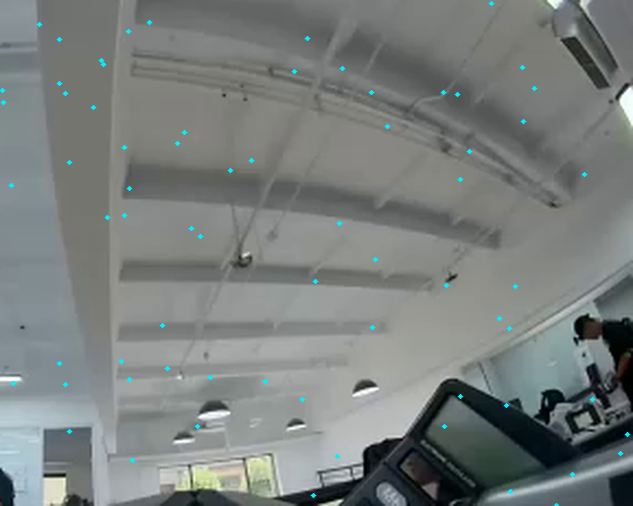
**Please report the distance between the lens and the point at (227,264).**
4.35 m

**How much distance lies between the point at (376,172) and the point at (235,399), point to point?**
5.30 m

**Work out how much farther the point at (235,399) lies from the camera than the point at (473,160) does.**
2.71 m

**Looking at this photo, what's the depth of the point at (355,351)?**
7.63 m

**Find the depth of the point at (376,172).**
3.90 m

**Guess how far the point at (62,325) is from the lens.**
3.98 m

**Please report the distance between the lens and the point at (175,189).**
2.94 m

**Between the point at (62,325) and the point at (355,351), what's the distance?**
6.16 m

